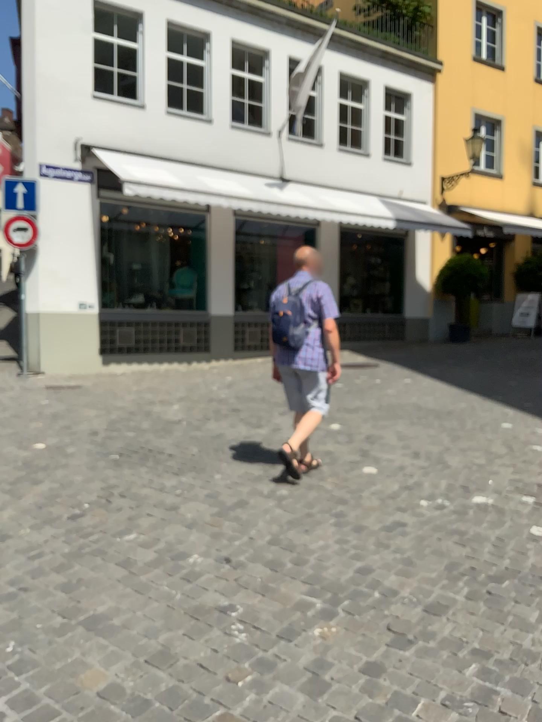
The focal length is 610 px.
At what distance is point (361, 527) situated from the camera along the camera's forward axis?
347 cm

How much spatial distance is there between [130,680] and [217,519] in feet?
4.78

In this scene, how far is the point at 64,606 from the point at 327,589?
1145 mm

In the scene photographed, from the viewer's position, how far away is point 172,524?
11.5ft

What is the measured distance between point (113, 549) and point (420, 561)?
5.16 ft

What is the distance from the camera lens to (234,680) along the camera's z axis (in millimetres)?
2143

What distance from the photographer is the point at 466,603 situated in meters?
2.66

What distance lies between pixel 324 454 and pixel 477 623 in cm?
246

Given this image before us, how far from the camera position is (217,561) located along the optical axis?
3.03 m

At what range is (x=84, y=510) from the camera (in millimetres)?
3695

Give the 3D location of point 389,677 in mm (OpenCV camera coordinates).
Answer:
(413, 1120, 2150)

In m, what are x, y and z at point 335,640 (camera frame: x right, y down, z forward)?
(0.25, 1.09, 2.37)

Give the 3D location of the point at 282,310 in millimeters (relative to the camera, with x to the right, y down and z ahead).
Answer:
(70, -335, 4207)

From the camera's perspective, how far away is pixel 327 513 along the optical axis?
145 inches

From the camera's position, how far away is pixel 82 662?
2.23m

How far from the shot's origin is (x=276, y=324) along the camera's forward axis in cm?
426
